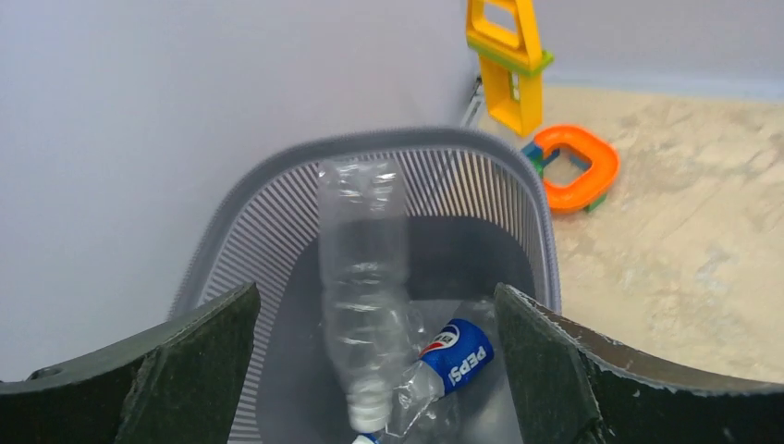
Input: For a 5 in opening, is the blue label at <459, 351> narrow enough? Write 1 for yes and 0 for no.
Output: 1
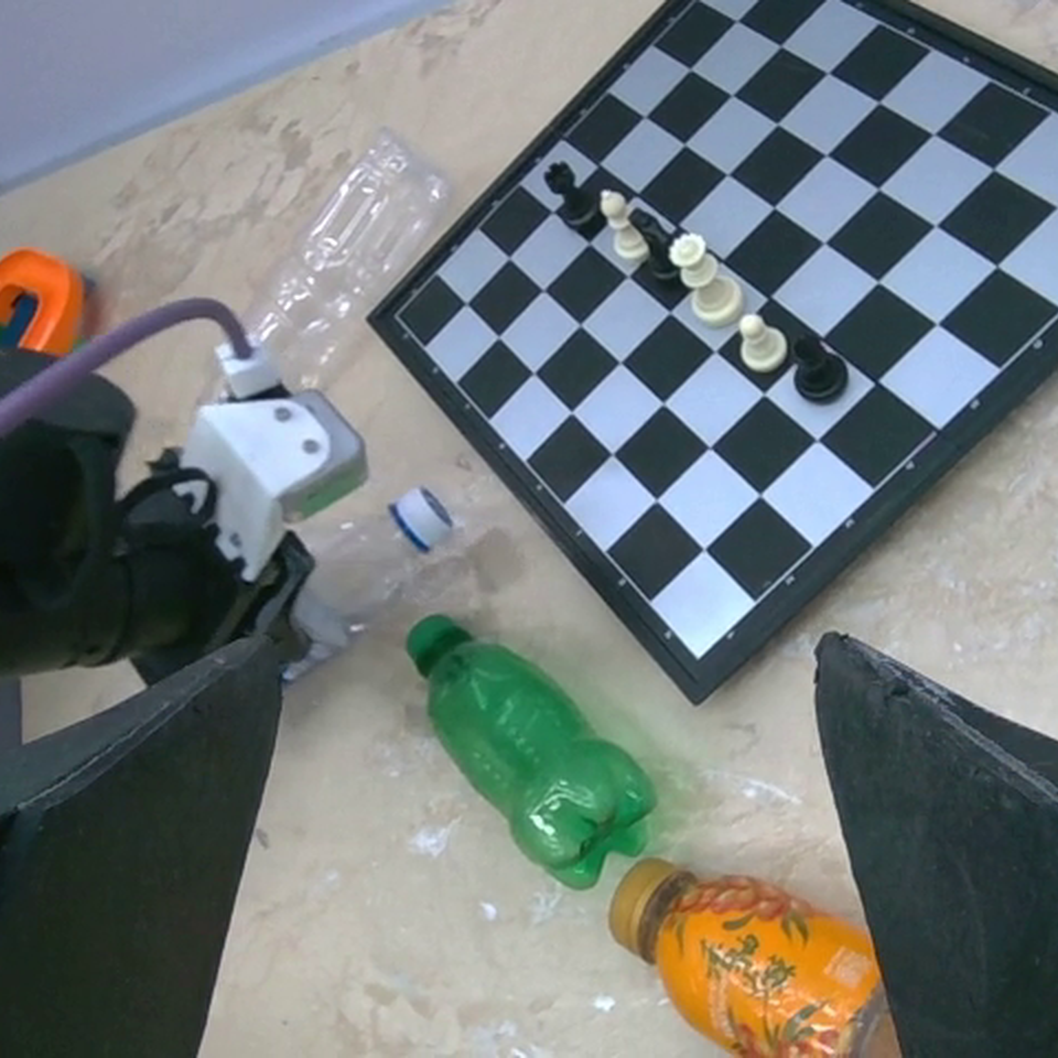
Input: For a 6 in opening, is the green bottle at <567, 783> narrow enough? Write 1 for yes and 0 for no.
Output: 1
